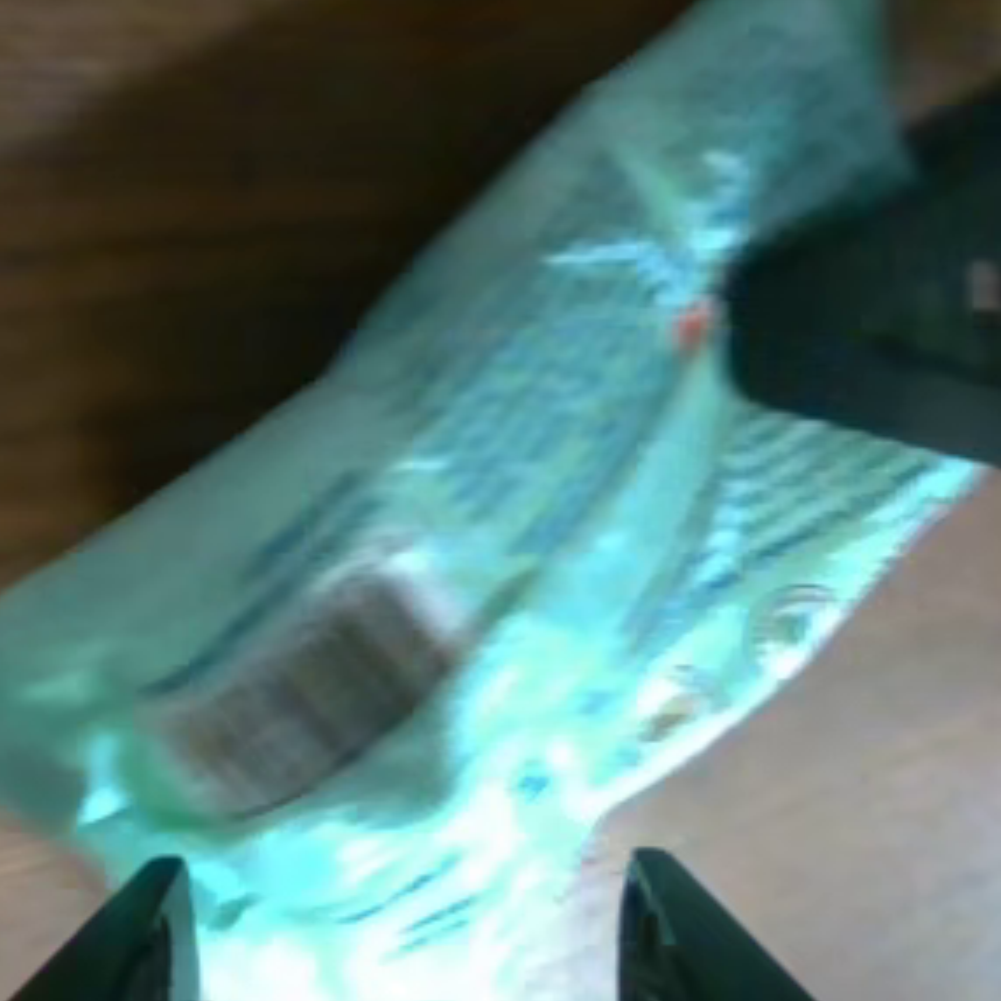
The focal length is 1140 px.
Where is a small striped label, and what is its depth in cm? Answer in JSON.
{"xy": [355, 666], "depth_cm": 10.2}
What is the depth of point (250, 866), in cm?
10.1
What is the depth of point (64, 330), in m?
0.110
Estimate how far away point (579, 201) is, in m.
0.114
